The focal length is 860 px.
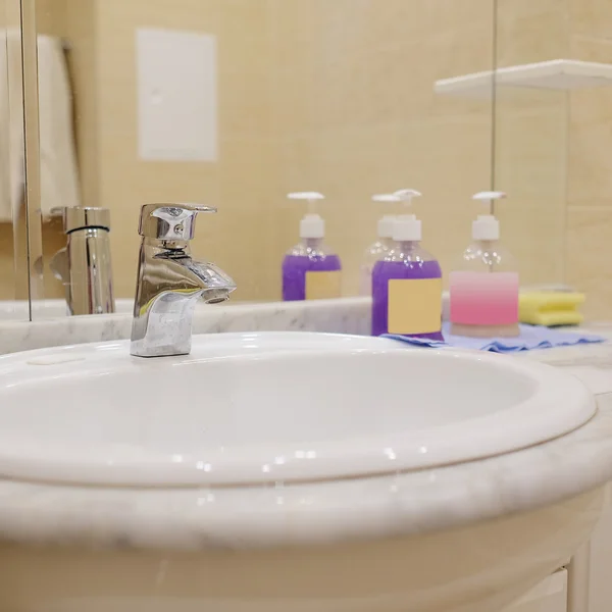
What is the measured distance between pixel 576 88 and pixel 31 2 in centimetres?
89

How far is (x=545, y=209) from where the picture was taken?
4.71ft

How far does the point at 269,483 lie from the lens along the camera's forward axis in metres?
0.40

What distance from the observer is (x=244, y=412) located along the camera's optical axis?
0.76 metres

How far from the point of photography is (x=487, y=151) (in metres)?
1.39

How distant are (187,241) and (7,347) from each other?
23 centimetres

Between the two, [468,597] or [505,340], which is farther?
[505,340]

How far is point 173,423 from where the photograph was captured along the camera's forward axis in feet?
2.39

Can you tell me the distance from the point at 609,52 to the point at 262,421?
3.19ft

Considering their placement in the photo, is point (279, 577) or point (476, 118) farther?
point (476, 118)

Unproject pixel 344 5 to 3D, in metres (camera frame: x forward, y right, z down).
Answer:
(1.16, 0.05, -0.41)

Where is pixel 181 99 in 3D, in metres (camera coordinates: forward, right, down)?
(1.00, -0.15, -0.24)

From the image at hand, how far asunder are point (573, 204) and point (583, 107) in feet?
0.52

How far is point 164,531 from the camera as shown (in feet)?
1.22

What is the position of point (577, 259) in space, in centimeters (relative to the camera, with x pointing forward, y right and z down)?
(143, 45, -8)

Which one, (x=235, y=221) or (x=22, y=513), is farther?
(x=235, y=221)

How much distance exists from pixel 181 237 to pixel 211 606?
42 centimetres

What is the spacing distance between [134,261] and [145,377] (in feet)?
0.86

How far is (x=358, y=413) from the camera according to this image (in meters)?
0.77

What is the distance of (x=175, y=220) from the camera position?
2.46 feet

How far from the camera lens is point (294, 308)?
1.03 metres

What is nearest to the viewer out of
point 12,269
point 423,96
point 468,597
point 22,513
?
point 22,513

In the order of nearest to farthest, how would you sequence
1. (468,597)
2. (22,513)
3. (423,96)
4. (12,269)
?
(22,513), (468,597), (12,269), (423,96)
